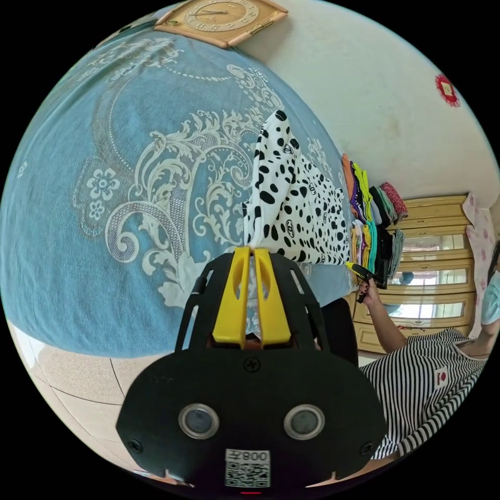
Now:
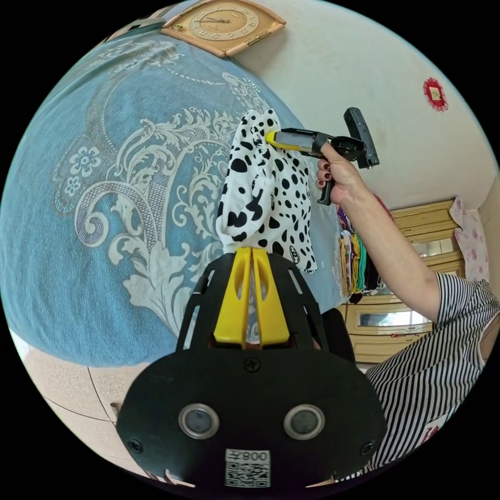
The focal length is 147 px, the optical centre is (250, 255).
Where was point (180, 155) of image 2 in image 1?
[195, 166]
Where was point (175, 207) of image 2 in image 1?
[195, 218]
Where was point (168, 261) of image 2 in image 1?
[193, 267]
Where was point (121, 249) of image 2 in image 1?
[153, 261]
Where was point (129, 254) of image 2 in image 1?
[161, 265]
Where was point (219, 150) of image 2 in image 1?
[230, 154]
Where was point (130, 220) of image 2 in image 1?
[157, 235]
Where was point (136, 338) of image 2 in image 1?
[170, 331]
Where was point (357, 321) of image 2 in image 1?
[366, 310]
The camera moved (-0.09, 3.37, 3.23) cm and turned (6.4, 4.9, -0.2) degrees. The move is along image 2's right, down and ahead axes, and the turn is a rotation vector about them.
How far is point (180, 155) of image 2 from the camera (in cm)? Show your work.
Match in image 1: (195, 166)
Lens distortion: too large to triangulate
Depth by eye ≈ 18.9 cm
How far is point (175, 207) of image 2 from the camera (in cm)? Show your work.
Match in image 1: (195, 218)
Lens distortion: too large to triangulate
Depth by eye ≈ 18.2 cm
